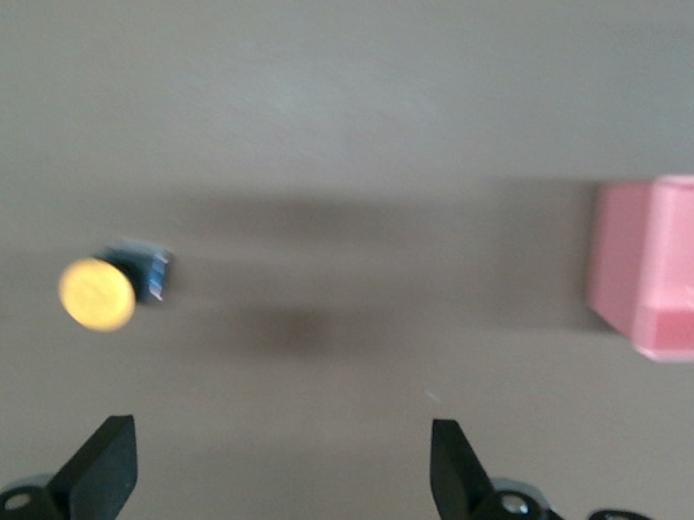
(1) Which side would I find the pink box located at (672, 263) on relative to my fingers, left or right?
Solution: The pink box? right.
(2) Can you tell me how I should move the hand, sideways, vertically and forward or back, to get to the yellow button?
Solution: 113 mm left, 20 mm up and 119 mm forward, relative to the hand.
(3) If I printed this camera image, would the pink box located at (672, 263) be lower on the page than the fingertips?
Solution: No.
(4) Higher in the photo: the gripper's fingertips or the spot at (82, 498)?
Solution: In the photo, the gripper's fingertips appear higher than the spot at (82, 498).
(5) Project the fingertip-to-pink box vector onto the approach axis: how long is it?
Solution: 201 mm forward.
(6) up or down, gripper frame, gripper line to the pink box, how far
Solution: Estimate: 26 mm up.
